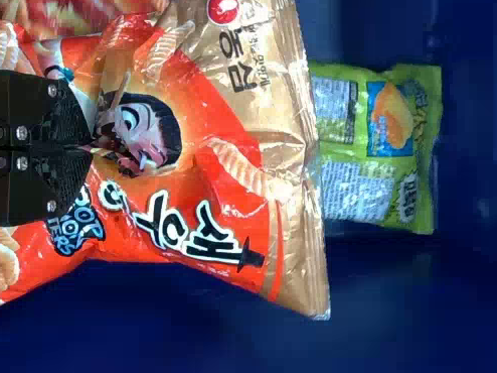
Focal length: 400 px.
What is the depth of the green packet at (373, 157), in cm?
37.6
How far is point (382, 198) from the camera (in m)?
0.370
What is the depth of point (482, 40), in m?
0.352
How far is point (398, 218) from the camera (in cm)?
38.2
